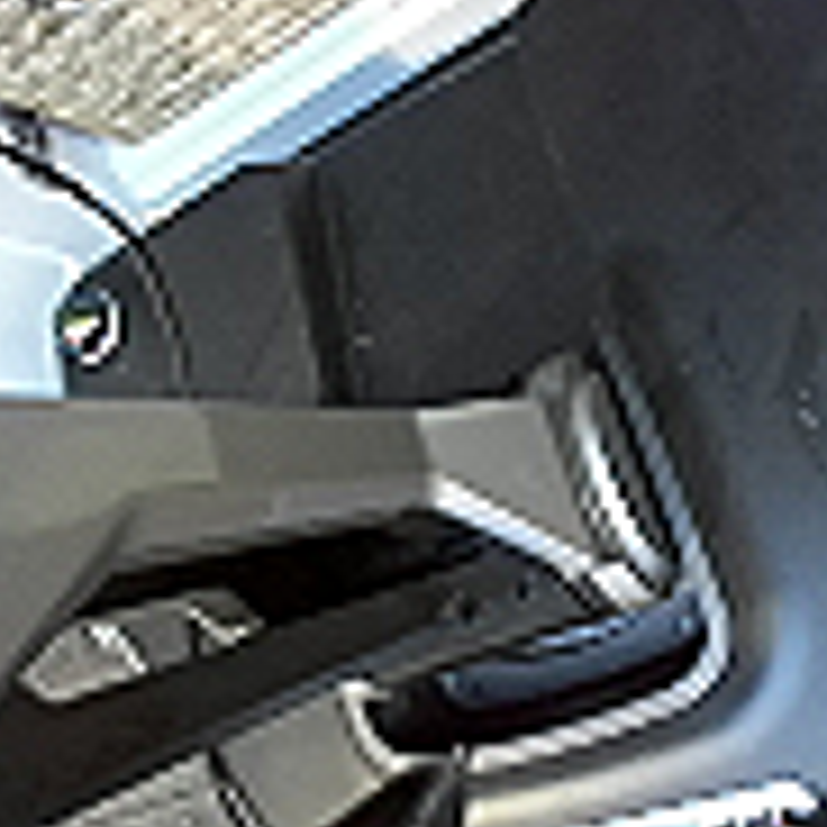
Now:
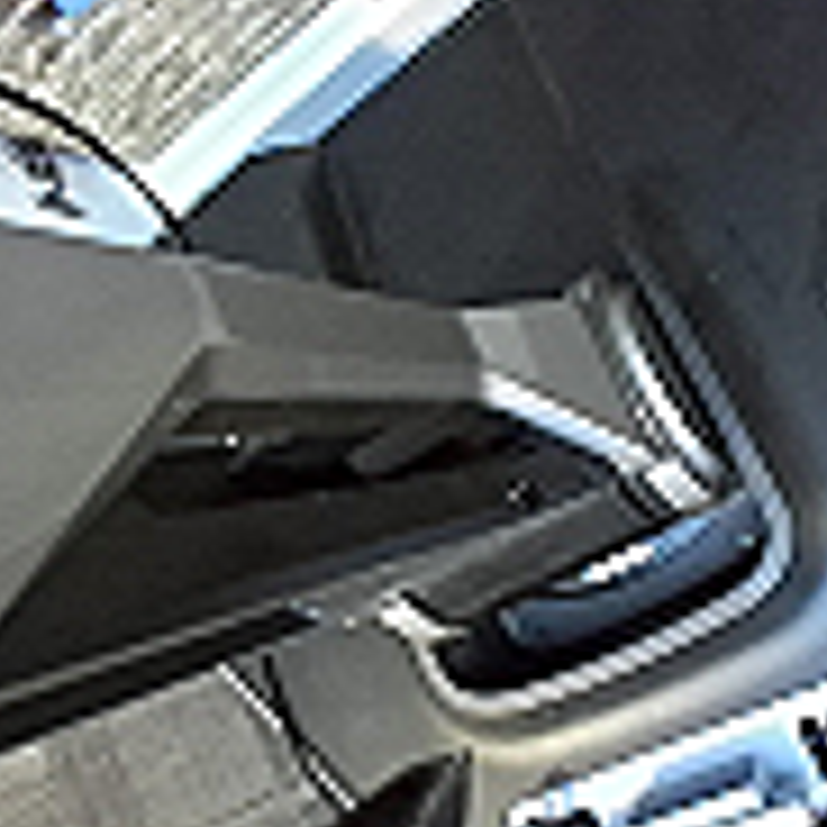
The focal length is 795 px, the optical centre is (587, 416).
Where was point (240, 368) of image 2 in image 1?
[175, 514]
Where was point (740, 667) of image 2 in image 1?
[667, 762]
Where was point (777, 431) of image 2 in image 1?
[727, 536]
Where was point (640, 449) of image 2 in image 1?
[587, 559]
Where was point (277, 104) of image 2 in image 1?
[278, 104]
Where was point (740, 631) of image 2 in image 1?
[668, 729]
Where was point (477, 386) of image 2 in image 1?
[430, 495]
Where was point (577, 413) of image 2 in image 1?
[529, 523]
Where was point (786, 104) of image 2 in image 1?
[778, 206]
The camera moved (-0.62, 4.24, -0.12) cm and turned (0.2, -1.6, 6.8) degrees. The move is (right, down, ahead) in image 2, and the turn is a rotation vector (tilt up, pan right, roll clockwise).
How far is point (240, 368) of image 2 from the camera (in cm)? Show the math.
Match in image 1: (175, 514)
Lens distortion: small
Corrected for the turn = (175, 514) rotated by (-0.2, 1.6, -6.8) degrees = (217, 562)
Disparity in y = 562 - 368 = 194 px
Pixels from centre = 562 - 416 = 146 px
Depth = (focal length * move down - pixels from centre * move ahead) / disparity = (795 * 4.24 - 146 * (-0.12)) / 194 = (3370.8 - (-17.52)) / 194 = 3388.32 / 194 = 17.5 cm
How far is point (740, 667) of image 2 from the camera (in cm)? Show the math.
Match in image 1: (667, 762)
Lens distortion: small
Corrected for the turn = (667, 762) rotated by (-0.2, 1.6, -6.8) degrees = (730, 753)
Disparity in y = 753 - 667 = 86 px
Pixels from centre = 753 - 416 = 337 px
Depth = (focal length * move down - pixels from centre * move ahead) / disparity = (795 * 4.24 - 337 * (-0.12)) / 86 = (3370.8 - (-40.44)) / 86 = 3411.24 / 86 = 39.7 cm
